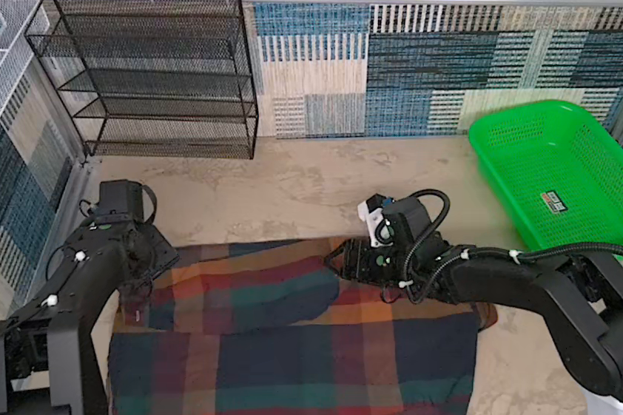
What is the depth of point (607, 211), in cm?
110.0
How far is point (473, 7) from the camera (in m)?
1.042
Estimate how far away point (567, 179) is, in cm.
116.4
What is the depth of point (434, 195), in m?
0.886
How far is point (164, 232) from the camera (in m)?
1.088
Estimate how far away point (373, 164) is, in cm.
119.8
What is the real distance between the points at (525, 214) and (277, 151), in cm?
53.6
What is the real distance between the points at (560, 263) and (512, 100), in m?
0.697
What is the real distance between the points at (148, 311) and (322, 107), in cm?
54.9
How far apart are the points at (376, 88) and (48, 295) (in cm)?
80.8
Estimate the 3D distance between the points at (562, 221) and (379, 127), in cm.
43.0
